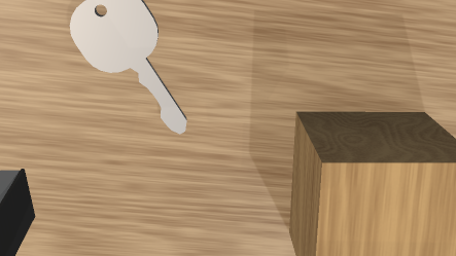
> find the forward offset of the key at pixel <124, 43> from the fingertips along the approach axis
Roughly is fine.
8 cm
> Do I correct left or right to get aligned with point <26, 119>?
left
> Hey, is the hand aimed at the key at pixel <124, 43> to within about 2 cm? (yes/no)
no
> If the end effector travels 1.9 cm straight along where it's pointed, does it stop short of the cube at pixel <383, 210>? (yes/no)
yes
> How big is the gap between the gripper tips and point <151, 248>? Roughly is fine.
12 cm
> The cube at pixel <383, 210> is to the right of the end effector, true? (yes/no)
yes
